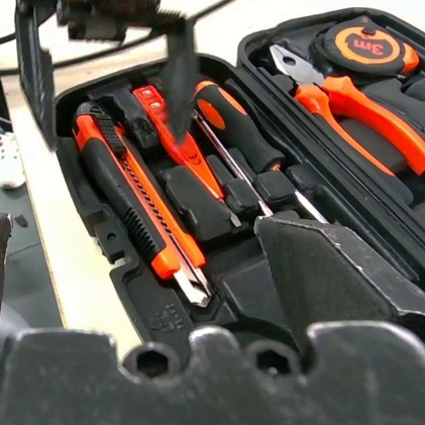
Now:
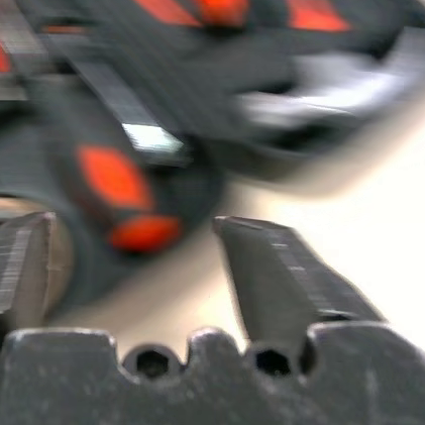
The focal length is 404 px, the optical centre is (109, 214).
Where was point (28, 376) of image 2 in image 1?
on the gripper
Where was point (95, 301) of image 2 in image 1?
hidden
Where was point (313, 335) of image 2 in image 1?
on the gripper
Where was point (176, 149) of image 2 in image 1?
hidden
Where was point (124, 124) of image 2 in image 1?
hidden
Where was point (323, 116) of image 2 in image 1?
out of view
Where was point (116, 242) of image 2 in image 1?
hidden
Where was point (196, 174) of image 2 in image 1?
hidden
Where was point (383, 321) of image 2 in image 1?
on the gripper
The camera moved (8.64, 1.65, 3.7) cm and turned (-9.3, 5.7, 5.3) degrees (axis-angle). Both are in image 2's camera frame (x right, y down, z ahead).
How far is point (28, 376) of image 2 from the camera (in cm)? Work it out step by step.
In image 1: it moves with the camera, so can't triangulate
Depth ~ 5.3 cm
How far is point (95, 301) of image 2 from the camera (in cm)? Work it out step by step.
In image 1: hidden, so can't triangulate
Depth ~ 14.3 cm
